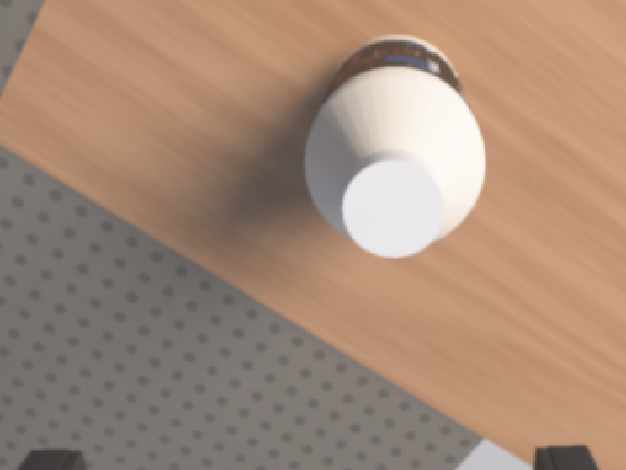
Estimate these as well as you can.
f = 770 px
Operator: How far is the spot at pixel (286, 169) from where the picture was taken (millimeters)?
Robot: Around 382 millimeters.
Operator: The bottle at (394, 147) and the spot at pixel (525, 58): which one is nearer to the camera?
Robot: The bottle at (394, 147).
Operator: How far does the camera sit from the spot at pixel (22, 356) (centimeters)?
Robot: Around 43.8 centimeters.
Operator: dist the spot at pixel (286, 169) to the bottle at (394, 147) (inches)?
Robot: Around 5.9 inches.
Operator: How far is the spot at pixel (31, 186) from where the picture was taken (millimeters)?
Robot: Around 400 millimeters.
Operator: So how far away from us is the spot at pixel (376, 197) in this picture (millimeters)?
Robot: Around 225 millimeters.
